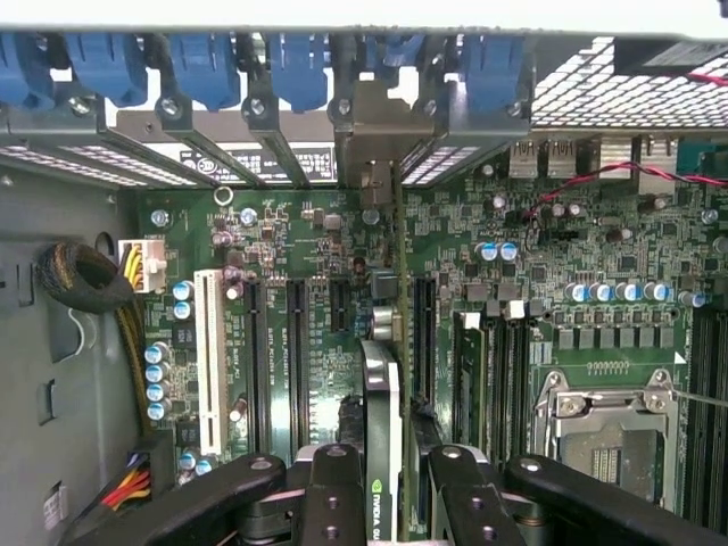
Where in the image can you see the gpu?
[383, 438]

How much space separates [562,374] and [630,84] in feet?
0.468

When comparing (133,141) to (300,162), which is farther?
(300,162)

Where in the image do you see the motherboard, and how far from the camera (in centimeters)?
[283, 245], 21.5 centimeters

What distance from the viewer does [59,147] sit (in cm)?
11.7

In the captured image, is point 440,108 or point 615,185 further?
point 615,185

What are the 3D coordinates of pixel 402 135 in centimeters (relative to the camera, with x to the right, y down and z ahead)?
(1.0, -3.5, 11.0)

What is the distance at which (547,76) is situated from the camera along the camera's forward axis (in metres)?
0.125

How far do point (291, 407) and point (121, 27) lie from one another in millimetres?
186

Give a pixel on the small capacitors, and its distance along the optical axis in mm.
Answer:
(507,251), 211 mm

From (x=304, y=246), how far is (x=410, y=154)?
0.090m

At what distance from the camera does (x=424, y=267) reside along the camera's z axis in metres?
0.219

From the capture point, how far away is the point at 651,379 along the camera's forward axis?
0.745 ft

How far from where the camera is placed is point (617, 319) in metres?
0.223

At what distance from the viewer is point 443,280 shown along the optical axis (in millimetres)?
220

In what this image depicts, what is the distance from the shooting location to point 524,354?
22.0 centimetres

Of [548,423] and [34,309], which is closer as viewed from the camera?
[34,309]

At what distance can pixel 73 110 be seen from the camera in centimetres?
10.2

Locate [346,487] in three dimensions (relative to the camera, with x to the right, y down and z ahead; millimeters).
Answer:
(-3, 42, 89)

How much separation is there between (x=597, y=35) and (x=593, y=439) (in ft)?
0.704
